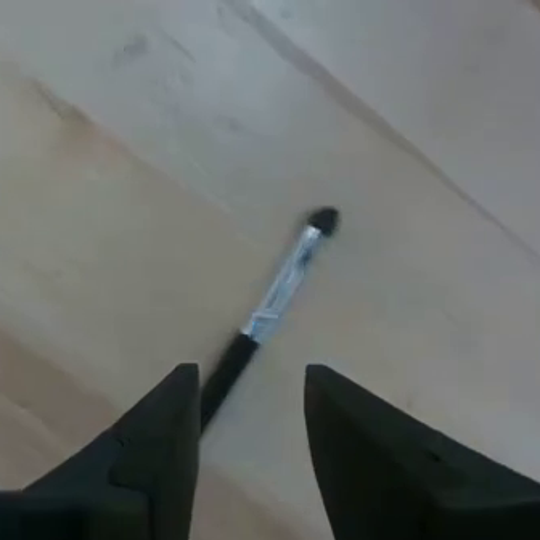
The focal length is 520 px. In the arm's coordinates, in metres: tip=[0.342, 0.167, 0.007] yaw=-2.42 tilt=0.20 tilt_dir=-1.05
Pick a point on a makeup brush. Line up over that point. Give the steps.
Makeup brush: at (274, 306)
Going straight down, the gripper lands at: (242, 354)
Gap right in the picture ≈ 0.008 m
Gap up in the picture ≈ 0.012 m
Picture right, in the arm's axes = (cos(yaw), sin(yaw)) = (cos(-2.42), sin(-2.42)) = (-0.751, -0.661)
Picture up, in the arm's axes = (-sin(yaw), cos(yaw)) = (0.661, -0.751)
Move = gap right · picture right + gap up · picture up = 0.008 · (-0.751, -0.661) + 0.012 · (0.661, -0.751) = (0.002, -0.014) m
Goal = tip + move = (0.342, 0.167) + (0.002, -0.014) = (0.344, 0.153) m
Length of the move = √(0.002² + (-0.014)²) = 0.014 m
Lined up to begin with (within 0.02 m)? 0.014 < 0.02, so yes
